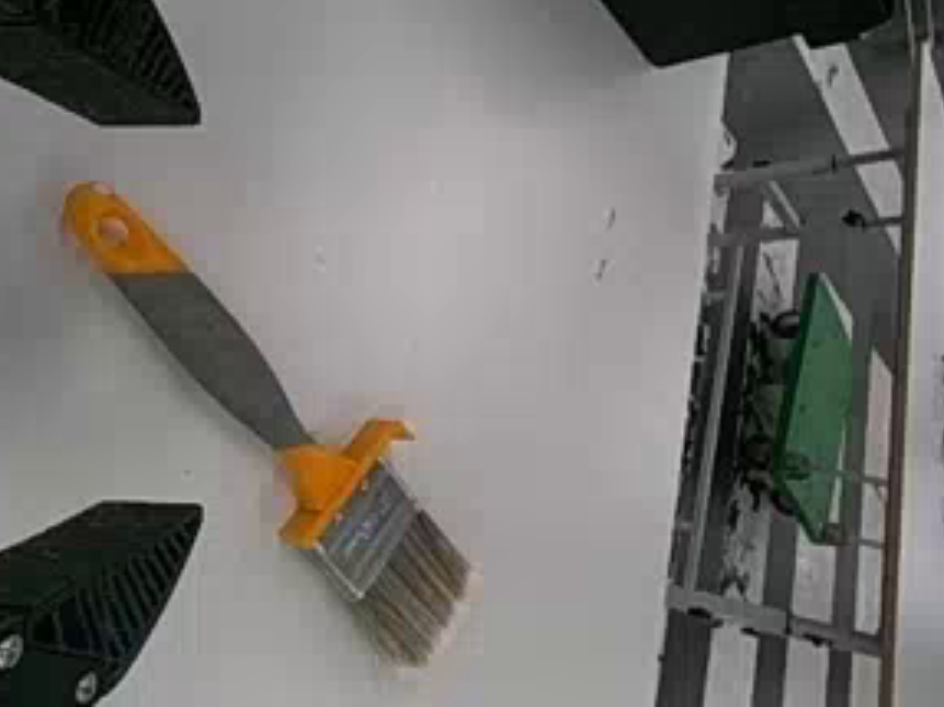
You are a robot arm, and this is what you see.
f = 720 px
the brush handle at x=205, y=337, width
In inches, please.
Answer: ~0.8 in
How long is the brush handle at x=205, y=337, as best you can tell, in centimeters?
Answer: ~11.4 cm
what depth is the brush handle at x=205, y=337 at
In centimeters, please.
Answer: ~23.8 cm
